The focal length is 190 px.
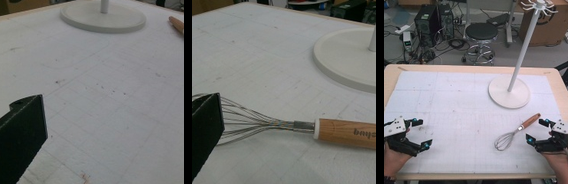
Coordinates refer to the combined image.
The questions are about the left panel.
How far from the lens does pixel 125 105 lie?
22.7cm

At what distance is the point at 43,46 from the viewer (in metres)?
0.339

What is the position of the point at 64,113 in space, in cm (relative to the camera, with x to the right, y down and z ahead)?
(-2.8, 2.4, 21.4)

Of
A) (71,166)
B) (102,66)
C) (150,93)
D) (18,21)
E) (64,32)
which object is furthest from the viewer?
(18,21)

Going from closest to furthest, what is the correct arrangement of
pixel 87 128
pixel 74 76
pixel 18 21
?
pixel 87 128
pixel 74 76
pixel 18 21

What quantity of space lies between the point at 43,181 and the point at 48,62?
0.185m

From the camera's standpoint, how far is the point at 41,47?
1.106 ft

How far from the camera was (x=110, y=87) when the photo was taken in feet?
0.830

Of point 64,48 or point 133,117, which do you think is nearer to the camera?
point 133,117

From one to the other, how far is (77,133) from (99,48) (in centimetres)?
19.5

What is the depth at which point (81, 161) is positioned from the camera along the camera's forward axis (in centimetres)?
16.9

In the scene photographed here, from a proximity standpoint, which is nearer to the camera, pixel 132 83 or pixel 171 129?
pixel 171 129

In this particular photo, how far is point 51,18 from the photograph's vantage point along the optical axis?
45.3 centimetres

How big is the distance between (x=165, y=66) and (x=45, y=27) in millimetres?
256

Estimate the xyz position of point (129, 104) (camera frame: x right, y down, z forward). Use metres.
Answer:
(0.046, 0.015, 0.228)

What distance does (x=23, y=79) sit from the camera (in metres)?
0.262

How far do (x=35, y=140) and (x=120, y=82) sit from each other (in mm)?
194

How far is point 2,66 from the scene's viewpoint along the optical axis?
0.284m

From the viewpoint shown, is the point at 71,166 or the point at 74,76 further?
the point at 74,76

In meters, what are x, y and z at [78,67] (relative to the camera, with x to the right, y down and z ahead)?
(-0.019, -0.036, 0.290)

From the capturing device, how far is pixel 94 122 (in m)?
0.205

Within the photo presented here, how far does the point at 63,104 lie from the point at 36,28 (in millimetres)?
233

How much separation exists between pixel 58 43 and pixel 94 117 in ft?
0.622
